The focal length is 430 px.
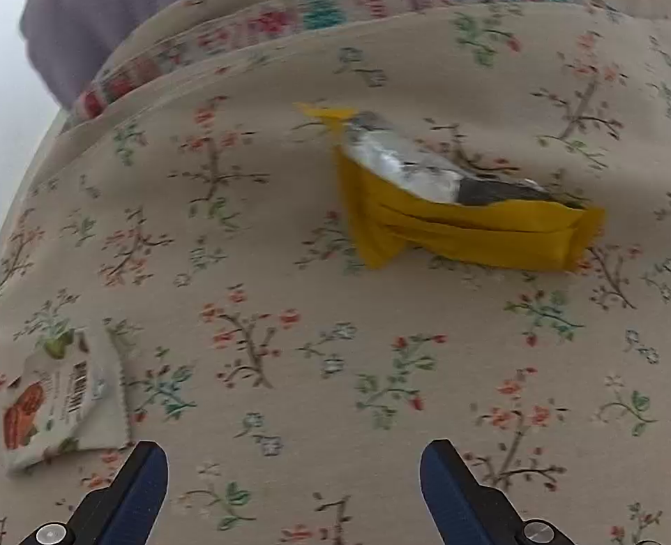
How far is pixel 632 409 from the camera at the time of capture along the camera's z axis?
0.167 meters

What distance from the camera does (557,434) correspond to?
0.549 feet

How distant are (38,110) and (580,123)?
122.2 cm

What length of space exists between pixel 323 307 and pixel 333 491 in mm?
91

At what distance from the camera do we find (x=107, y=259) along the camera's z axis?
0.256m

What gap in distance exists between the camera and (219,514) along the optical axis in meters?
0.163

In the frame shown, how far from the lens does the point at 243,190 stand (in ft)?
0.743

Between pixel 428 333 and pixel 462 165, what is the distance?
0.265ft

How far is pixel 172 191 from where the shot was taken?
0.239 metres

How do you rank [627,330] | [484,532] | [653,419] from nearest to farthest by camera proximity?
[484,532] → [653,419] → [627,330]

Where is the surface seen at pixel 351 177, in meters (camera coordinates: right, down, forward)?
(0.008, -0.043, 0.193)

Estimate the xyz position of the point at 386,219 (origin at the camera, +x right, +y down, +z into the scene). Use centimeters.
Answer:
(2.4, -2.5, 20.3)

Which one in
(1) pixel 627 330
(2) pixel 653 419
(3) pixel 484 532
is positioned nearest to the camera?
(3) pixel 484 532

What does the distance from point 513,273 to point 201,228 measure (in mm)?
180

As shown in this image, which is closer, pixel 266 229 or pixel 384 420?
pixel 384 420

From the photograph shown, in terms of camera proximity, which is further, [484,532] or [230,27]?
[230,27]

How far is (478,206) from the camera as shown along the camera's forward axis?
0.170 metres

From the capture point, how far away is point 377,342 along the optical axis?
0.204 metres

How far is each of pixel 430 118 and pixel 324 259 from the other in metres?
0.095

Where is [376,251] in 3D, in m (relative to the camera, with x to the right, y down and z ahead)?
(0.021, -0.011, 0.222)

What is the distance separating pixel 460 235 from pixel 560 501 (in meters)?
0.129

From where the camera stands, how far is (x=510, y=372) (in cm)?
18.8
